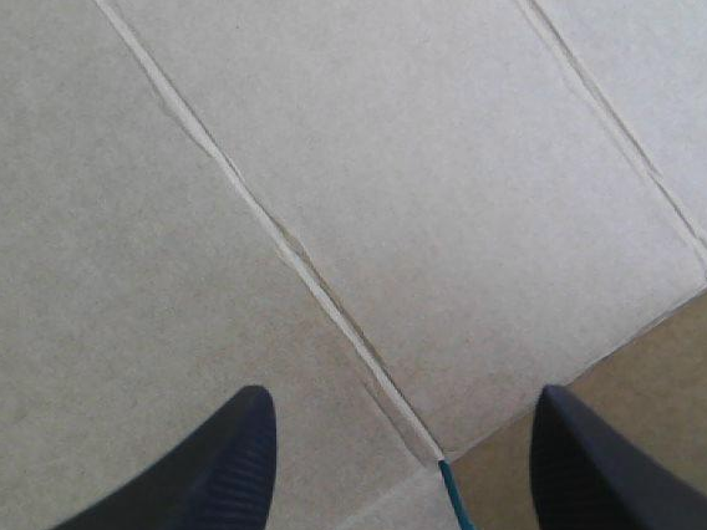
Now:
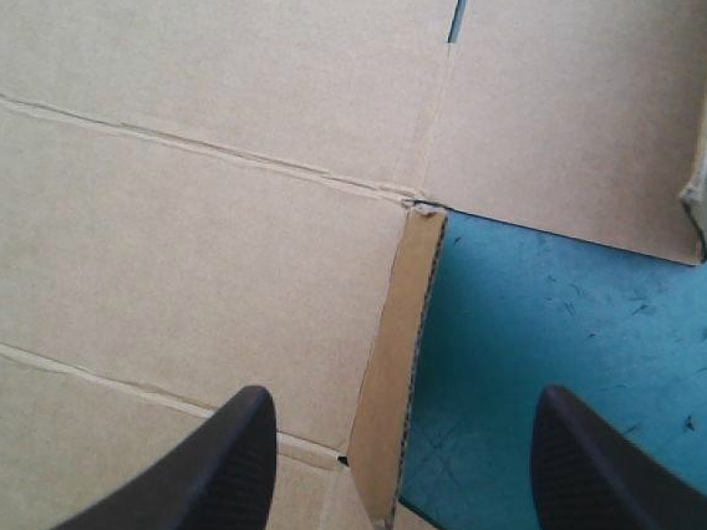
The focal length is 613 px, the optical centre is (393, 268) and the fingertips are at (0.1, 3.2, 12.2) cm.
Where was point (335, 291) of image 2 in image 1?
[563, 303]
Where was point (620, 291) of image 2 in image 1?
out of view
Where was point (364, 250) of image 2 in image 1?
[628, 288]
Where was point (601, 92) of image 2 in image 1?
out of view
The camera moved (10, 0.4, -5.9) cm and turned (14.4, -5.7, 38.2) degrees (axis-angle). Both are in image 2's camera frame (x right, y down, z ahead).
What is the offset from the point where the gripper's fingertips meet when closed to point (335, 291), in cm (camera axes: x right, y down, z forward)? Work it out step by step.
Match in image 1: (563, 303)
Lens distortion: small
With the camera's turn undone = (563, 303) rotated by (-14.4, 5.7, -38.2) degrees = (666, 313)
Shift in x = 666 - 335 = 331 px
Pixels from centre = 666 - 393 = 273 px
Depth = (focal length · move right - pixels from centre · move ahead) / shift = (613 · 10 - 273 · (-5.9)) / 331 = (6130 - (-1610.7)) / 331 = 7740.7 / 331 = 23.4 cm
Right of the camera = (x - centre x) · depth / focal length = (335 - 393) · 23.4 / 613 = -2.2 cm
Down from the camera = (y - centre y) · depth / focal length = (291 - 268) · 23.4 / 613 = 0.9 cm
From the fingertips = (right, down, depth) - fingertips = (-2.2, 0.9, 23.4) - (0.1, 3.2, 12.2) = (-2.3, -2.3, 11.2) cm
Between the fingers? no
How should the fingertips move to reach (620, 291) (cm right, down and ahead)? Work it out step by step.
Match in image 1: out of view, so can't triangulate
Depth ≈ 21.7 cm
Right of the camera = (x - centre x) · depth / focal length = (620 - 393) · 21.7 / 613 = 8.0 cm
Down from the camera = (y - centre y) · depth / focal length = (291 - 268) · 21.7 / 613 = 0.8 cm
From the fingertips = (right, down, depth) - fingertips = (8.0, 0.8, 21.7) - (0.1, 3.2, 12.2) = (7.9, -2.4, 9.5) cm
Between the fingers? no
